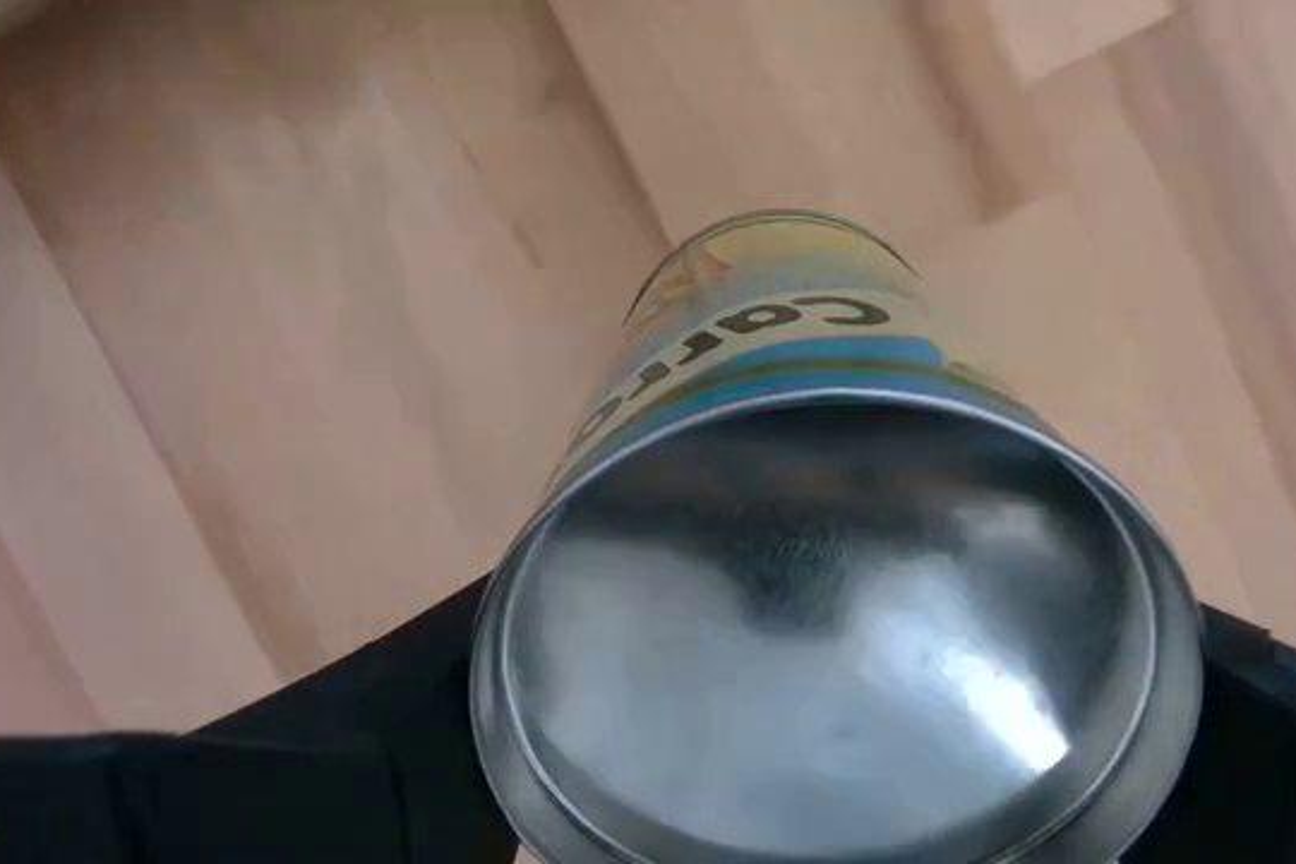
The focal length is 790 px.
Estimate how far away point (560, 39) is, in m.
0.186
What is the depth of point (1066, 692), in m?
0.075
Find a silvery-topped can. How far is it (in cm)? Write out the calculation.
Location: (841, 644)
Endpoints: (519, 537), (1160, 537)
Size in the image = 1160 − 519 = 641 px
Physical size ≈ 5.9 cm
Depth = focal length × physical size ÷ size in the image = 790 × 5.9 ÷ 641 = 7.3 cm
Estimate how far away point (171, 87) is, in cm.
18.7
